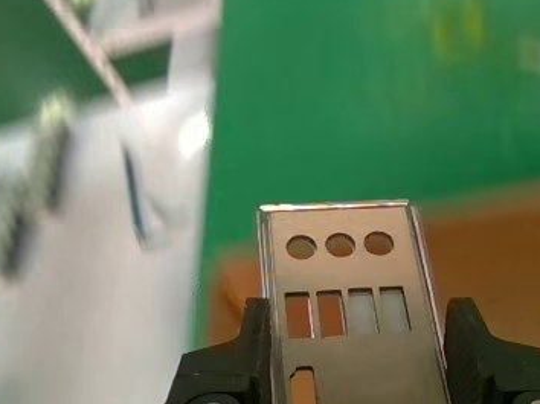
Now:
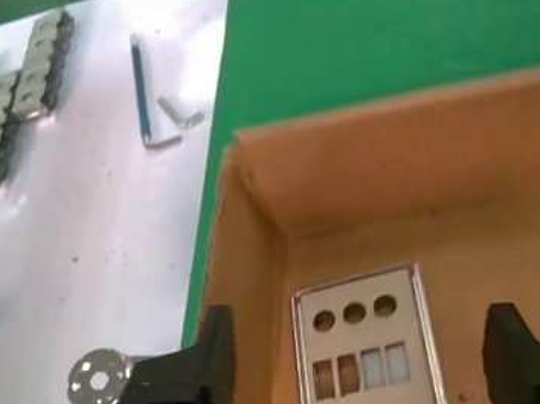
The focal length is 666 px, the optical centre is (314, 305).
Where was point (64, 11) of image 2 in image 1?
[61, 119]
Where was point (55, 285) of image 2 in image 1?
[64, 369]
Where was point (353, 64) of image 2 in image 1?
[311, 189]
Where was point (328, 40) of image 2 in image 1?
[291, 168]
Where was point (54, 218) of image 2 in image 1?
[60, 308]
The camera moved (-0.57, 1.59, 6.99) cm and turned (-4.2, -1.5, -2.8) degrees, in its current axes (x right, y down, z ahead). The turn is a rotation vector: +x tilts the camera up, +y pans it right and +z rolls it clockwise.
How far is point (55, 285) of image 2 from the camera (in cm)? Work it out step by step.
Match in image 1: (64, 369)
Lens distortion: small
Without the rotation = (64, 369) rotated by (4.2, 1.5, 2.8) degrees = (83, 308)
Parallax in x = 83 − 55 = 28 px
Pixels from centre = 83 − 314 = -231 px
Depth = (focal length × move right − pixels from centre × move ahead) ÷ parallax = (666 × (-0.57) − (-231) × 6.99) ÷ 28 = (-379.62 − (-1614.69)) ÷ 28 = 1235.07 ÷ 28 = 44.1 cm
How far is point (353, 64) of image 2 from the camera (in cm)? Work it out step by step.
Match in image 1: (311, 189)
Lens distortion: small
Without the rotation = (311, 189) rotated by (4.2, 1.5, 2.8) degrees = (335, 138)
Parallax in y = 138 − 64 = 74 px
Pixels from centre = 138 − 305 = -167 px
Depth = (focal length × move down − pixels from centre × move ahead) ÷ parallax = (666 × 1.59 − (-167) × 6.99) ÷ 74 = (1058.94 − (-1167.33)) ÷ 74 = 2226.27 ÷ 74 = 30.1 cm
